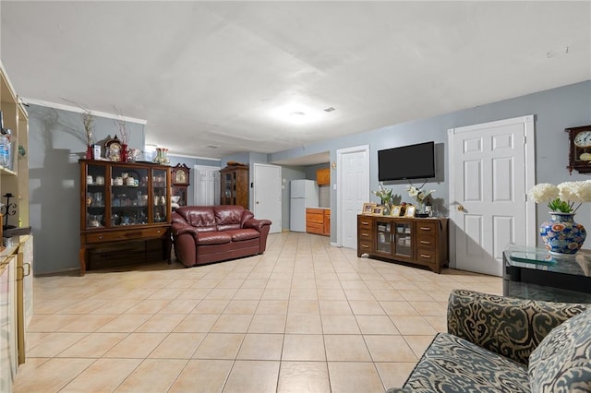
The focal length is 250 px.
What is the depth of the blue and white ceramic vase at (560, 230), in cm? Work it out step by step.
Opposite edges: (539, 233), (586, 233)
Real size ≈ 30.6 cm
Size in pixels = 586 − 539 = 47 px
Distance = focal length × real size ÷ size in pixels = 250 × 30.6 ÷ 47 = 162.8 cm
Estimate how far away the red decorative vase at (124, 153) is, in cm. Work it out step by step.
Opposite edges: (124, 143), (124, 162)
Real size ≈ 28.1 cm
Size in pixels = 162 − 143 = 19 px
Distance = focal length × real size ÷ size in pixels = 250 × 28.1 ÷ 19 = 369.7 cm
